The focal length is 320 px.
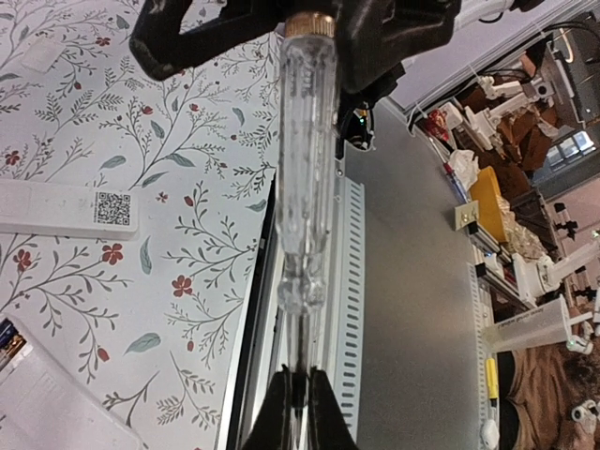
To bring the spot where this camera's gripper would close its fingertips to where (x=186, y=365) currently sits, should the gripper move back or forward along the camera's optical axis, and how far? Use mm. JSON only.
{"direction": "forward", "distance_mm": 128}

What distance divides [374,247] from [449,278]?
8.46 inches

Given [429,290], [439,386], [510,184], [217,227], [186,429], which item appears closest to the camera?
[186,429]

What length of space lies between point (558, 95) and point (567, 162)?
14.328ft

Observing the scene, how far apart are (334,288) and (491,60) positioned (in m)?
0.585

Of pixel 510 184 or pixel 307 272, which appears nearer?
pixel 307 272

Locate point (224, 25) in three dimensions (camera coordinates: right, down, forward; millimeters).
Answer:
(-26, -68, 96)

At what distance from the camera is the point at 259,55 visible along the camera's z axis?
0.443 m

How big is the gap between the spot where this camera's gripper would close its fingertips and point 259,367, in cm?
18.4

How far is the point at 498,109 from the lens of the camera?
3.482 feet

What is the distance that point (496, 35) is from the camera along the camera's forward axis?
496 millimetres

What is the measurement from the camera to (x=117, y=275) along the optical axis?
0.217 m

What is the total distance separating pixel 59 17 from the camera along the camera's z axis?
9.86 inches

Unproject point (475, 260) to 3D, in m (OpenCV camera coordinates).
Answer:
(0.406, 0.089, 0.648)

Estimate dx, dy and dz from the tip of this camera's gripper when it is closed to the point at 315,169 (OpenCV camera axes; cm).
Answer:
(0.4, -6.3, -2.2)

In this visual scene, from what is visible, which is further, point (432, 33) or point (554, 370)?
point (554, 370)

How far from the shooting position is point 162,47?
0.074 metres

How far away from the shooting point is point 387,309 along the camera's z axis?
387mm

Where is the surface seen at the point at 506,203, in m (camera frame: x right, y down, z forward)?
(0.871, -0.072, 1.138)

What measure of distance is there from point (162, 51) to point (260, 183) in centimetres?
27.1

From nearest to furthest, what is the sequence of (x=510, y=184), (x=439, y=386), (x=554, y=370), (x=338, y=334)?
(x=338, y=334)
(x=439, y=386)
(x=554, y=370)
(x=510, y=184)

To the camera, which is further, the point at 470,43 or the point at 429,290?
the point at 470,43

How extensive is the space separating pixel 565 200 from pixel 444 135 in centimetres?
322.1

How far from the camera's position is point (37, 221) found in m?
0.173

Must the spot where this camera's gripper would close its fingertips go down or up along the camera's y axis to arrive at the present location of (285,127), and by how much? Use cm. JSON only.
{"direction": "up", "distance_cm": 7.3}

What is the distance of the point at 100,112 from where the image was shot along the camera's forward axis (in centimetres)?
25.4

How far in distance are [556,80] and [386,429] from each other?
78.4 centimetres
